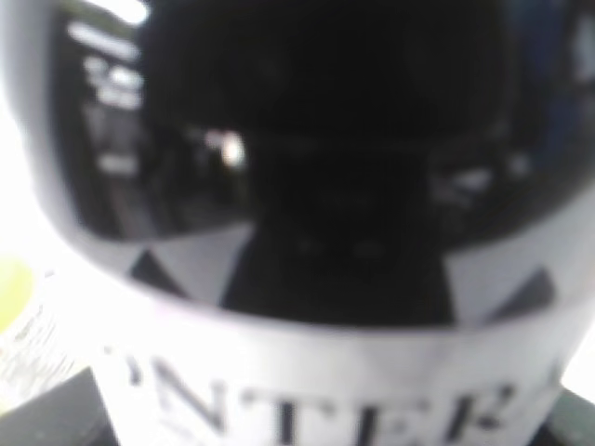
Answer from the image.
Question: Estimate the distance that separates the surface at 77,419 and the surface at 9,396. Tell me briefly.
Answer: The real-world distance between the surface at 77,419 and the surface at 9,396 is approximately 11.2cm.

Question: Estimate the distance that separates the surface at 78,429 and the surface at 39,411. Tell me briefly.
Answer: The real-world distance between the surface at 78,429 and the surface at 39,411 is approximately 1.0cm.

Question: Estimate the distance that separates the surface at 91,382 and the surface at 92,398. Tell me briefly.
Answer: The real-world distance between the surface at 91,382 and the surface at 92,398 is approximately 0.5cm.

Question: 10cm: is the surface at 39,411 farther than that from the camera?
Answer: No.

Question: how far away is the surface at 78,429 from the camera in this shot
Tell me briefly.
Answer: The surface at 78,429 is at a depth of 6.3cm.

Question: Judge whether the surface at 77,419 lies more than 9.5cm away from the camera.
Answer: No.

